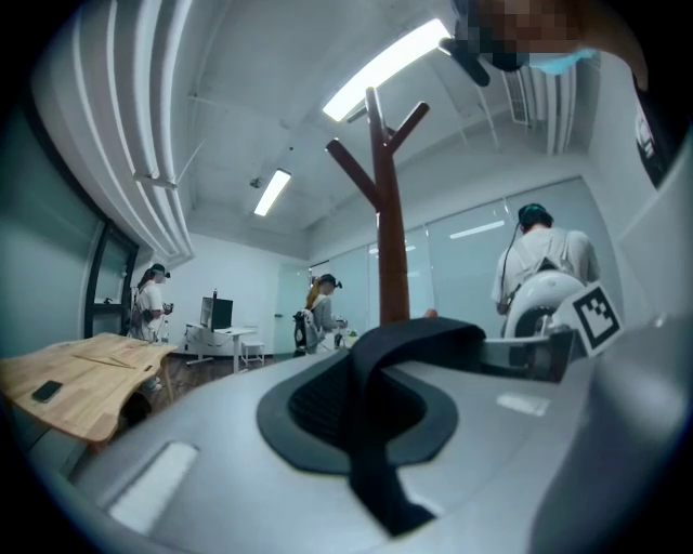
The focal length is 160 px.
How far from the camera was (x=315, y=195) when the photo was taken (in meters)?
3.340

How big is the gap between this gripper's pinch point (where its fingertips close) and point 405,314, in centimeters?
7.7

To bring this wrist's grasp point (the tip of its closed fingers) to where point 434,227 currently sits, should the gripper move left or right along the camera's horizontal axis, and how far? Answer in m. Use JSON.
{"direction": "right", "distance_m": 1.314}

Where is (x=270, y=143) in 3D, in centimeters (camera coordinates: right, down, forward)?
(-118.7, -198.1, 197.0)

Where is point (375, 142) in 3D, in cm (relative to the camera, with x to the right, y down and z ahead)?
(4.7, -22.4, 23.5)

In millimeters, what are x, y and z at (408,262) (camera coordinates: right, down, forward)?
(963, -166, 2497)

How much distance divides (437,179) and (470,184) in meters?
0.559

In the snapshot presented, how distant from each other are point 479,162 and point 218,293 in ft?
17.934

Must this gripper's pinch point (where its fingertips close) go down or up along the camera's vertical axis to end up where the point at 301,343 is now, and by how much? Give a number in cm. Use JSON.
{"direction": "down", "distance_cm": 74.1}

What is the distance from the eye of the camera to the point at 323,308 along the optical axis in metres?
1.725

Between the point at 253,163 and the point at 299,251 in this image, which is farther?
the point at 299,251

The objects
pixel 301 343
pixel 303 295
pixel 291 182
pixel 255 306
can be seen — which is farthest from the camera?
pixel 303 295

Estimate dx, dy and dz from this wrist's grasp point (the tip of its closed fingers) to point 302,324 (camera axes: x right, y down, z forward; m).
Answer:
(-0.496, 0.500, 1.572)

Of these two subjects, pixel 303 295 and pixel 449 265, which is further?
pixel 303 295

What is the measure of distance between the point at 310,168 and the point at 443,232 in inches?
97.47

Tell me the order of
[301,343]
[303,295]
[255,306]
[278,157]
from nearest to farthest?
[301,343]
[278,157]
[255,306]
[303,295]

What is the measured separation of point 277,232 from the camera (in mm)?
4307

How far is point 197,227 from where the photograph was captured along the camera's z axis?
2.915 metres

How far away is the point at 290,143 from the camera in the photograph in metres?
2.044

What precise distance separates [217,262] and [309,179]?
2755 millimetres

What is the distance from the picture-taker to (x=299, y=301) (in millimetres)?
4392

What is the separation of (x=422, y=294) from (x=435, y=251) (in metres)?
0.660

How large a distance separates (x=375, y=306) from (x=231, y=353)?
321.8cm

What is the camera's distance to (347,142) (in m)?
2.105

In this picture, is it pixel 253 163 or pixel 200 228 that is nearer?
pixel 253 163

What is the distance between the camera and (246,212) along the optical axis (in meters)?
3.713

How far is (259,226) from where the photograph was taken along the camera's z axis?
396.1 centimetres
